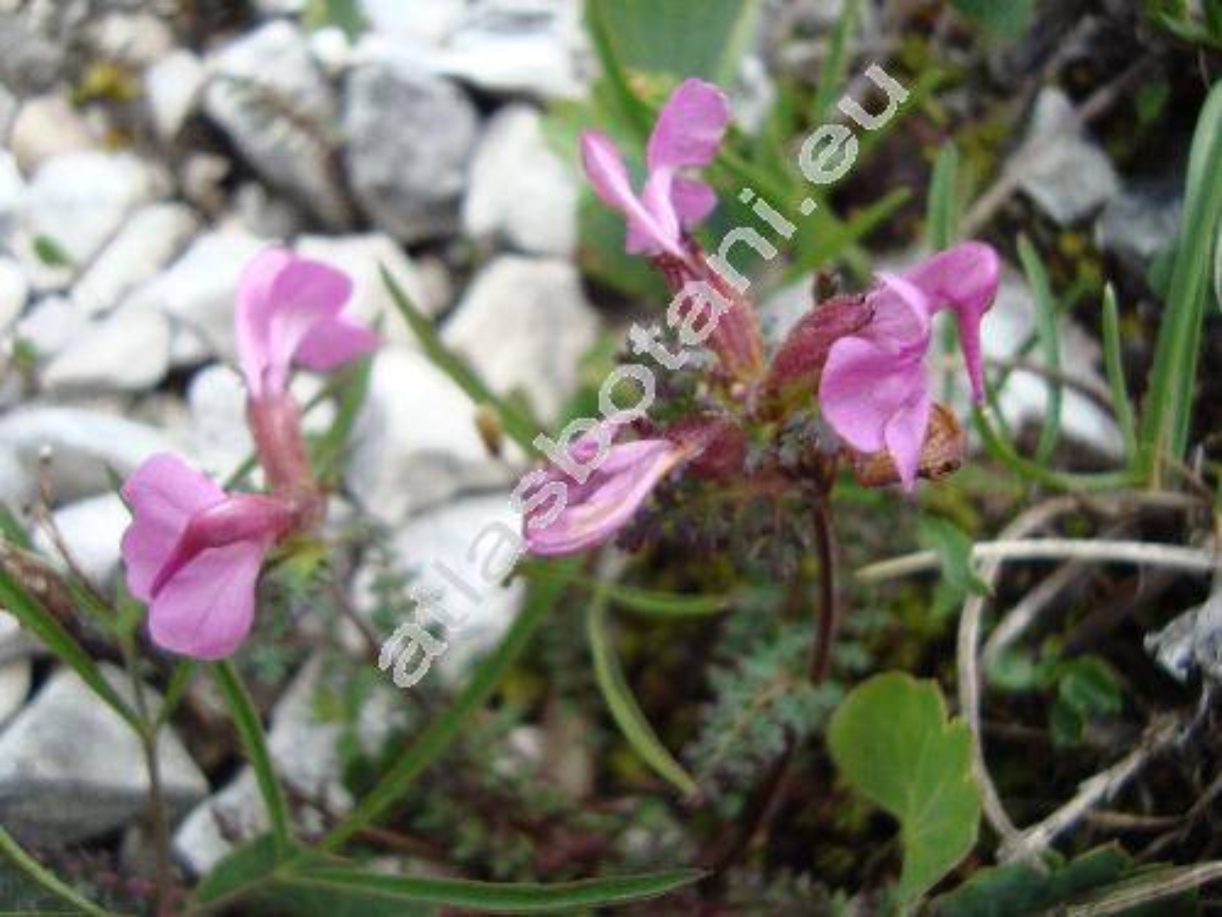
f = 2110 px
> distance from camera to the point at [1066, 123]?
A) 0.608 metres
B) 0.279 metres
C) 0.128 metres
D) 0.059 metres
B
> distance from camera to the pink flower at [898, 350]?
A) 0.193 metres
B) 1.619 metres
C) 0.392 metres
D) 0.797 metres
A
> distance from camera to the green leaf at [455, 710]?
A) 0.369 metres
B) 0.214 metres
B
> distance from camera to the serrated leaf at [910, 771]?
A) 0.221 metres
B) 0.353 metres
A
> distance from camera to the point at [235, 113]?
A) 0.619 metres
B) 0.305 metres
B
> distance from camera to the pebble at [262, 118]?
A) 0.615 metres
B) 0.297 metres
B
